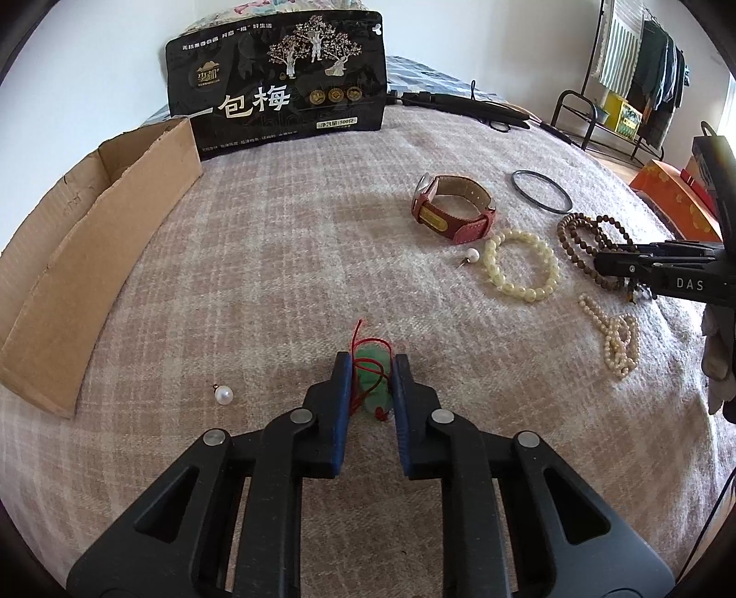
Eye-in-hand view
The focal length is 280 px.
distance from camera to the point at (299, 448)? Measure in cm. The point at (299, 448) sits about 6.7 centimetres away.
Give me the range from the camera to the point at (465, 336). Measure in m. It's 0.133 metres away.
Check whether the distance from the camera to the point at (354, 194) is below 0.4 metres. yes
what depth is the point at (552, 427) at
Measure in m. I'd estimate 0.103 metres.
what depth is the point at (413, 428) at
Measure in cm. That's 7.6 centimetres.
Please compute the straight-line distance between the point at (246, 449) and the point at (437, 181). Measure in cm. Straight line: 19.5 centimetres.
